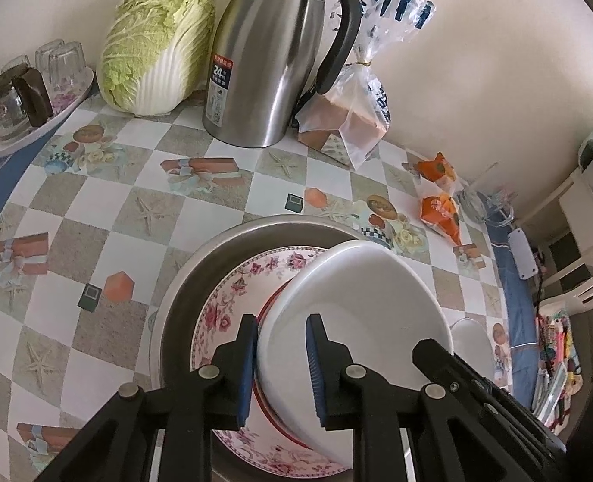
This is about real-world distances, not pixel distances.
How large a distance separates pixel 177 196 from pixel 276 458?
0.263 meters

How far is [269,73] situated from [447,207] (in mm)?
314

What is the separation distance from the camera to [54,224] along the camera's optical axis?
195 mm

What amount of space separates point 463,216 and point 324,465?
1.612 feet

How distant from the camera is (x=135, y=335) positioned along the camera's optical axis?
18.5 centimetres

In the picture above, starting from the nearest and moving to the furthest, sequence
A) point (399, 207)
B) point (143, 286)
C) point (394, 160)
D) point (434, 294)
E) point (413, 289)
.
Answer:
point (413, 289), point (143, 286), point (434, 294), point (399, 207), point (394, 160)

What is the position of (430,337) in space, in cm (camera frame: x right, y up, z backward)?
(8.4, -5.8, -14.1)

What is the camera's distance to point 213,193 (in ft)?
0.922

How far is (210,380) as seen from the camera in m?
0.073

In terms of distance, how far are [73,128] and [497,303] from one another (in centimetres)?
75.0

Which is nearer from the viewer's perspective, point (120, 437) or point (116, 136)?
point (120, 437)

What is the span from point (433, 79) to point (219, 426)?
0.529 m

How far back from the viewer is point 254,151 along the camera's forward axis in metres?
0.337

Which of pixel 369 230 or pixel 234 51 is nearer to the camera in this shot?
pixel 234 51

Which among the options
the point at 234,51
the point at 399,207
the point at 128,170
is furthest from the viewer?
the point at 399,207

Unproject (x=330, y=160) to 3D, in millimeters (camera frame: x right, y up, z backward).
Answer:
(51, 119, -377)

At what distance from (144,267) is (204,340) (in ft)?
0.346

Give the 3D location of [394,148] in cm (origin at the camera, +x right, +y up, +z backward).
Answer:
(19.2, 17.9, -46.7)

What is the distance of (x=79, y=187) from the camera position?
22.5 cm

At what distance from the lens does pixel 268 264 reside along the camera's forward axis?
206 millimetres

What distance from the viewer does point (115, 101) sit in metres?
0.259

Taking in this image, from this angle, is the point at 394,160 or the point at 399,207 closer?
the point at 399,207

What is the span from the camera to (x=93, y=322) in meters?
0.174
